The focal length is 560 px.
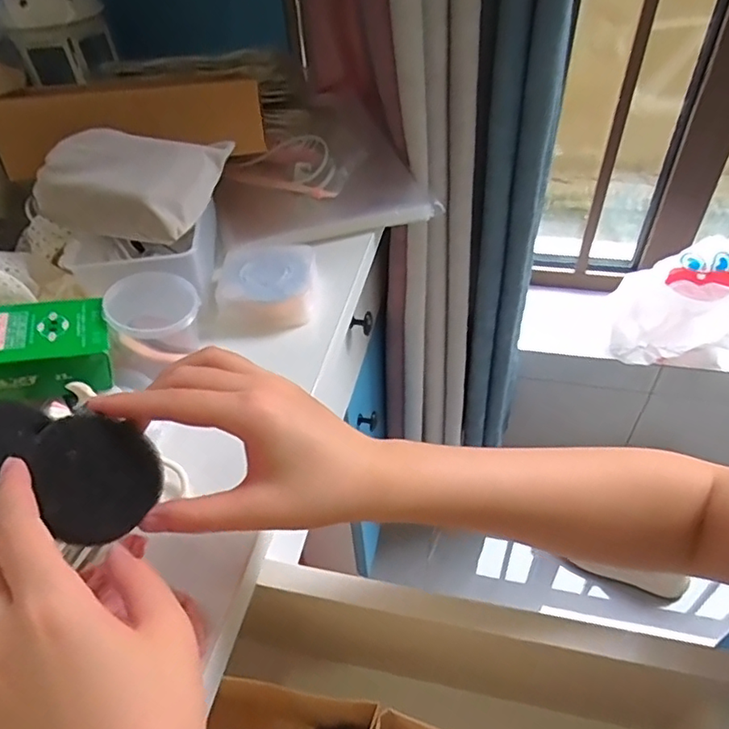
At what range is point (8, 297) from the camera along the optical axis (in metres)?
0.398

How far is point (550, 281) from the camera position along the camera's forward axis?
3.732ft

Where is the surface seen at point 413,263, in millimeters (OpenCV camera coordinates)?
(62, -128, 712)

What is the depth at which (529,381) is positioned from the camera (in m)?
1.065

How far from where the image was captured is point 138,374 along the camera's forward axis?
409mm

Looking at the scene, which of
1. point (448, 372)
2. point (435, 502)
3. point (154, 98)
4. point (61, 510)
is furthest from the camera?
point (448, 372)

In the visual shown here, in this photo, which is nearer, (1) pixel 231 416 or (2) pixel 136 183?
(1) pixel 231 416

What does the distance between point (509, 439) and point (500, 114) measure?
0.692 m

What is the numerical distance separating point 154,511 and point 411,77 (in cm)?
47.6

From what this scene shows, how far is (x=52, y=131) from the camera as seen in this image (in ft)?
1.543

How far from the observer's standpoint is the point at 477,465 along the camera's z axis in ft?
1.027

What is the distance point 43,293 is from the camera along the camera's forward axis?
1.413 feet

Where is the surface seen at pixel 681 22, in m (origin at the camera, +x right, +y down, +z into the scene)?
(0.834, -0.898, 1.477)

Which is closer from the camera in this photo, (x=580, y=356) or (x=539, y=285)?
(x=580, y=356)

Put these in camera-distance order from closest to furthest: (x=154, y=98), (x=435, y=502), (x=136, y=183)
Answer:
(x=435, y=502)
(x=136, y=183)
(x=154, y=98)

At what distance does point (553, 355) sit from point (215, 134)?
722 mm

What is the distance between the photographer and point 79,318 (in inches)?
15.18

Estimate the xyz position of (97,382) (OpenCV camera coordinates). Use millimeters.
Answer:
(-183, 12, 386)

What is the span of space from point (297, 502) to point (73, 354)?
198 millimetres

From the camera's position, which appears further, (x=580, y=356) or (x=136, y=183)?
(x=580, y=356)

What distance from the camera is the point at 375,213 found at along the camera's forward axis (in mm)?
570

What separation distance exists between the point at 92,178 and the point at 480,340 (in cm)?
58.7

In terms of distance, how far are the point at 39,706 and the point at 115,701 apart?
0.022 m
